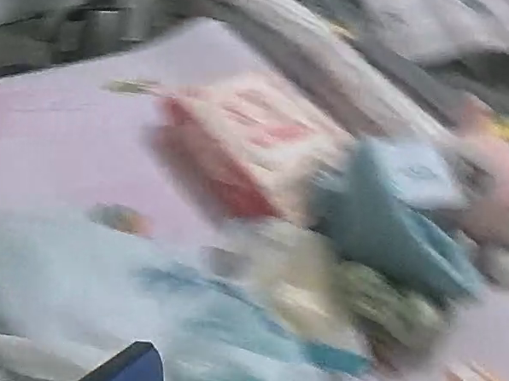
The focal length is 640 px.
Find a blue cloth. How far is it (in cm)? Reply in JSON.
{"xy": [364, 215], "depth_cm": 46.2}
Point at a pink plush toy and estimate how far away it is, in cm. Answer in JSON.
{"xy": [496, 180], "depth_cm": 48.2}
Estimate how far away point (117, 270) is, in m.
0.30
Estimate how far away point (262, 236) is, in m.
0.45
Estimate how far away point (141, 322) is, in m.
0.27
